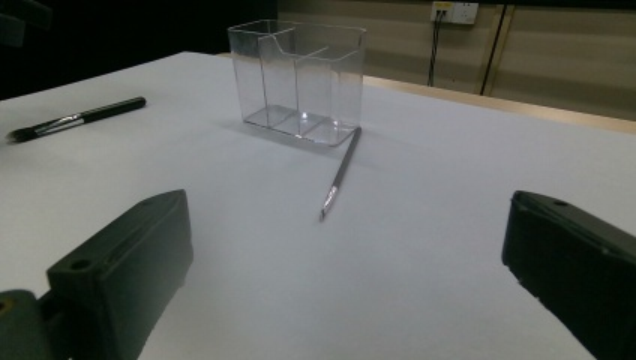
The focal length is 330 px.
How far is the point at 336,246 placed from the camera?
0.213 metres

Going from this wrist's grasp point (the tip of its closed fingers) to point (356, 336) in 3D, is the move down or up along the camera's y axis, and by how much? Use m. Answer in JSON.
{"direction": "down", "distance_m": 0.071}

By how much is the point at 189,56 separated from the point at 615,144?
0.650m

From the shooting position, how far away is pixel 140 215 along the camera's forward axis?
7.5 cm

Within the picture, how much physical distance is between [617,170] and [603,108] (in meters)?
1.217

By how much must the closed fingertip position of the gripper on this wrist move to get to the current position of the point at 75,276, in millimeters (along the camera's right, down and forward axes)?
(-50, 8, -58)

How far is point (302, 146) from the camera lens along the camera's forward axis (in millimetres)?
324

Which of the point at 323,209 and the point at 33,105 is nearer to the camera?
the point at 323,209

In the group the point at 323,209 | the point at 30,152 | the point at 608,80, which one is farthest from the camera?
the point at 608,80

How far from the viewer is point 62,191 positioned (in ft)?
0.886

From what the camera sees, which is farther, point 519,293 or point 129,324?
point 519,293

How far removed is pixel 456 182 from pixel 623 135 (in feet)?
0.666

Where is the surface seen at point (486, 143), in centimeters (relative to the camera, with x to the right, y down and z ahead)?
(16.8, -3.6, 32.0)

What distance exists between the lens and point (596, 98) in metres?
1.169

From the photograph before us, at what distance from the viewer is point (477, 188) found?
260mm

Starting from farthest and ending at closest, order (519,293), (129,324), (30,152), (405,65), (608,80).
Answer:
1. (405,65)
2. (608,80)
3. (30,152)
4. (519,293)
5. (129,324)

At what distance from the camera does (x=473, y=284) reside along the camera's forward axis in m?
0.187

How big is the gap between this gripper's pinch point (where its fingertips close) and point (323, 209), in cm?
13.0

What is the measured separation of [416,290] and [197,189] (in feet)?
0.607

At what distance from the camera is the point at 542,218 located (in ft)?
0.244

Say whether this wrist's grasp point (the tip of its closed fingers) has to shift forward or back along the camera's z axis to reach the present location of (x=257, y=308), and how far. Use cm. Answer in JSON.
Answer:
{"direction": "forward", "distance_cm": 6.5}

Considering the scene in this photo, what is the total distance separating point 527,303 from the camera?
0.175 metres

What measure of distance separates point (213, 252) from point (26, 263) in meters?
0.119

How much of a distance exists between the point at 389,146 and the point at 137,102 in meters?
0.317

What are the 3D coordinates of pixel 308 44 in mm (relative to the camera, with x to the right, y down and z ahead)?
(-9, -142, 340)

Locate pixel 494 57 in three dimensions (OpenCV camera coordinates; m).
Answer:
(0.706, -0.485, 1.284)

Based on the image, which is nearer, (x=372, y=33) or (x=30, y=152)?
(x=30, y=152)
